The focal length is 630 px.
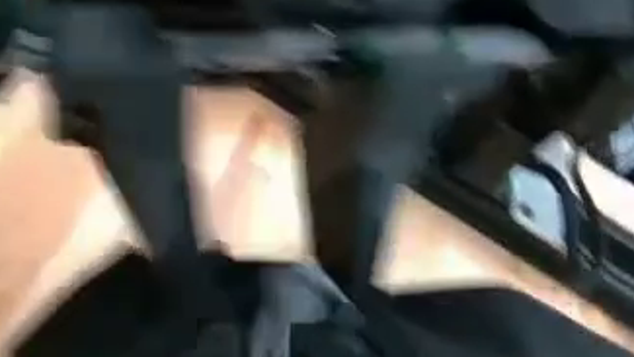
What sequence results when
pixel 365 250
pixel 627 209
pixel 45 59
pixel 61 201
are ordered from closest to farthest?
pixel 45 59 → pixel 365 250 → pixel 61 201 → pixel 627 209

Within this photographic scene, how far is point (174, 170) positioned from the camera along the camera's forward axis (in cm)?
13.9

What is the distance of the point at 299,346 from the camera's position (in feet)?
0.312

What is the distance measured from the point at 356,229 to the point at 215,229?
0.532ft

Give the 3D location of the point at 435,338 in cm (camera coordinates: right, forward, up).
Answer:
(2.3, 13.0, -3.2)

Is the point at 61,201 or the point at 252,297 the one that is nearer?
the point at 252,297

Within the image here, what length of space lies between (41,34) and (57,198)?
5.83 inches

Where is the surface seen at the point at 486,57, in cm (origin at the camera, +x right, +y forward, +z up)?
(4.0, 16.8, 2.9)

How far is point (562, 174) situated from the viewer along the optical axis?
464 millimetres

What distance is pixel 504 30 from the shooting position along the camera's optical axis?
0.173 metres

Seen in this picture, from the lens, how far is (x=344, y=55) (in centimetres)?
15.9

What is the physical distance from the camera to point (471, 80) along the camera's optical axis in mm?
165

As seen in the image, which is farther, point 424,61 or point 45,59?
point 424,61

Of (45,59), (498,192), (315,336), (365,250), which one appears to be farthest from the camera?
(498,192)

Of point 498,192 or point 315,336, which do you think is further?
point 498,192

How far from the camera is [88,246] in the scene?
25.3cm

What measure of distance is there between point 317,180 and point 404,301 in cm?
4.2

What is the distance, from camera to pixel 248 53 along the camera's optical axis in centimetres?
15.5

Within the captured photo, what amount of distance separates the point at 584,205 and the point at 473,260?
0.113 m

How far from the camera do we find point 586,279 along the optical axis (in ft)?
1.437

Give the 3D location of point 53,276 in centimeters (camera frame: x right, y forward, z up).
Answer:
(-10.3, 23.4, -3.8)

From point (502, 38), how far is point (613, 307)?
0.330 metres
